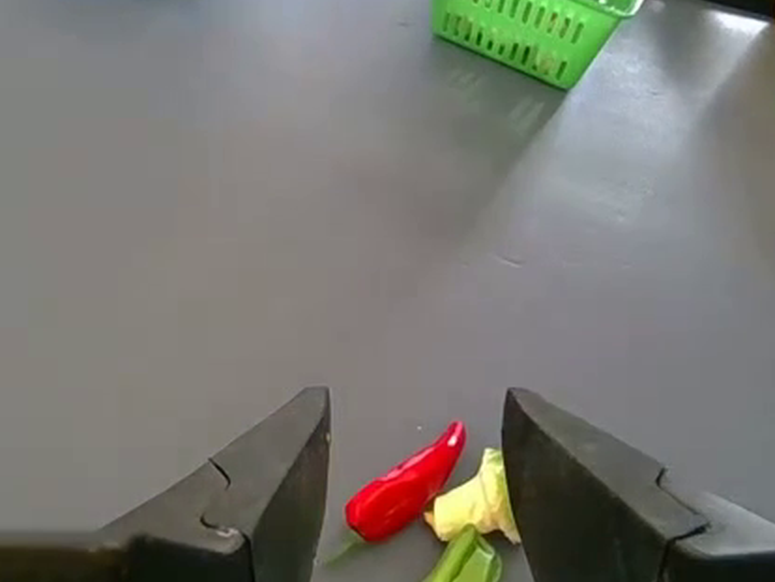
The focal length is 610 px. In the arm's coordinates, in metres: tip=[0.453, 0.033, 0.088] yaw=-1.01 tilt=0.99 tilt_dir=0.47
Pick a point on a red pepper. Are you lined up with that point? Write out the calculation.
Red pepper: at (405, 487)
Where the gripper would land if lowered straight down: (358, 557)
Error right in the image ≈ 0.013 m
Error up in the image ≈ 0.018 m
Image right, in the arm's axes = (cos(yaw), sin(yaw)) = (cos(-1.01), sin(-1.01)) = (0.532, -0.847)
Image up, in the arm's axes = (-sin(yaw), cos(yaw)) = (0.847, 0.532)
Move = error right × image right + error up × image up = 0.013 × (0.532, -0.847) + 0.018 × (0.847, 0.532) = (0.022, -0.001) m
Target = tip + move = (0.453, 0.033) + (0.022, -0.001) = (0.475, 0.032) m
Length of the move = √(0.022² + (-0.001)²) = 0.022 m
Lined up (within 0.02 m)? 0.022 ≥ 0.02, so no
